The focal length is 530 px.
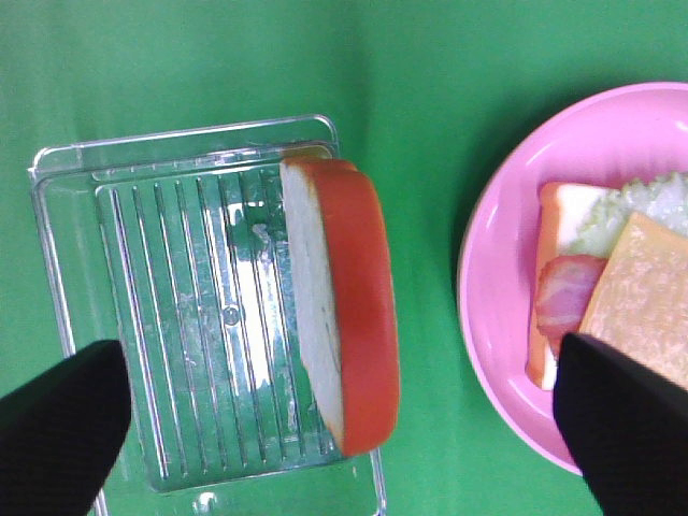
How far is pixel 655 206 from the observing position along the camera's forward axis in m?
0.271

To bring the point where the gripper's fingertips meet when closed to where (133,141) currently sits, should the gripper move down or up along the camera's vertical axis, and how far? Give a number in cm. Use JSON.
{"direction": "up", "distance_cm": 7.3}

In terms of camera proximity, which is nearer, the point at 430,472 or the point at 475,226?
the point at 475,226

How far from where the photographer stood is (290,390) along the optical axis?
0.295 metres

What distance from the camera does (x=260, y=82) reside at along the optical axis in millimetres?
281

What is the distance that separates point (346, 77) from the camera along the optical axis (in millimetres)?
284

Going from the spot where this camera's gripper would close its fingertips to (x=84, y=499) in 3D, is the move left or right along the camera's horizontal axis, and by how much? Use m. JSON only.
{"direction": "left", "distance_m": 0.049}

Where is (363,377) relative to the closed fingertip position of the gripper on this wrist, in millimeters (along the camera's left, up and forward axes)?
(-6, -10, 35)

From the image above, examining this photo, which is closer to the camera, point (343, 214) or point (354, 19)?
point (343, 214)

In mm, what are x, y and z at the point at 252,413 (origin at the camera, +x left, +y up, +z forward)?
(50, -99, 295)

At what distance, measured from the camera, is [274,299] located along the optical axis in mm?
290

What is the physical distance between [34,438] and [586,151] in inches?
11.07

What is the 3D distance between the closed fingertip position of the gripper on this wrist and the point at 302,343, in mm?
152

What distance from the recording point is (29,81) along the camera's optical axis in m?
0.272

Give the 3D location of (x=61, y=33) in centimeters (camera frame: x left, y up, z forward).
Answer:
(14.2, 10.2, 27.2)

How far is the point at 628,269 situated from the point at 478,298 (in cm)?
7.3

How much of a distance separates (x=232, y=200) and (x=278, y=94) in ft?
0.202

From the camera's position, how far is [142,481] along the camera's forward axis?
29.5 cm

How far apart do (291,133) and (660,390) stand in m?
0.183

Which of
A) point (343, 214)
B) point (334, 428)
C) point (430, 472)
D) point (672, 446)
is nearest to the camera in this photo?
point (672, 446)

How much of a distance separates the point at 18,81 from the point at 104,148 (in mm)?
82

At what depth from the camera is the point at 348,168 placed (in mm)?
178

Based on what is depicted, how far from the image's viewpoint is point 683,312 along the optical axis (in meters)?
0.269

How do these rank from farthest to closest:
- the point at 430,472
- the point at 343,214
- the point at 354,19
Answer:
the point at 430,472 > the point at 354,19 > the point at 343,214

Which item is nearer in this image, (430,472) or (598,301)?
(598,301)

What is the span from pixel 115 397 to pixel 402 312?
202 millimetres

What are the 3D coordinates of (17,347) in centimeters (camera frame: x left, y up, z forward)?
(17.1, -6.0, 28.3)
